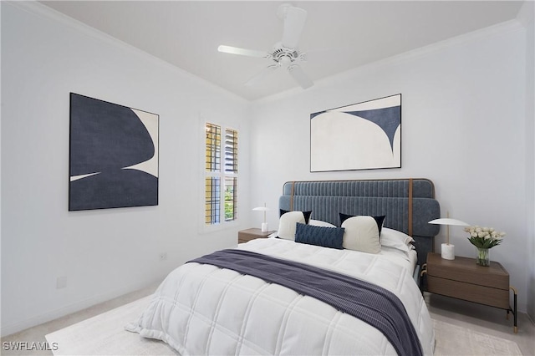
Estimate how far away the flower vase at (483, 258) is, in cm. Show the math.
Opposite edges: (483, 248), (483, 266)
Real size ≈ 17.6 cm
Apparent size = 266 − 248 = 18 px
Focal length ≈ 240 px
Depth = focal length × real size ÷ apparent size = 240 × 17.6 ÷ 18 = 234.7 cm
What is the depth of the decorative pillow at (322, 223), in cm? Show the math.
Opposite edges: (309, 221), (335, 226)
Real size ≈ 35.2 cm
Apparent size = √((335 − 309)² + (226 − 221)²) = 26 px
Depth = focal length × real size ÷ apparent size = 240 × 35.2 ÷ 26 = 324.9 cm
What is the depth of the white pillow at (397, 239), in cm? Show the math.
Opposite edges: (380, 237), (415, 246)
Real size ≈ 39.0 cm
Apparent size = √((415 − 380)² + (246 − 237)²) = 36 px
Depth = focal length × real size ÷ apparent size = 240 × 39.0 ÷ 36 = 260.0 cm
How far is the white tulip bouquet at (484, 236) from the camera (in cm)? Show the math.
Opposite edges: (464, 230), (505, 234)
Real size ≈ 38.5 cm
Apparent size = √((505 − 464)² + (234 − 230)²) = 41 px
Depth = focal length × real size ÷ apparent size = 240 × 38.5 ÷ 41 = 225.4 cm
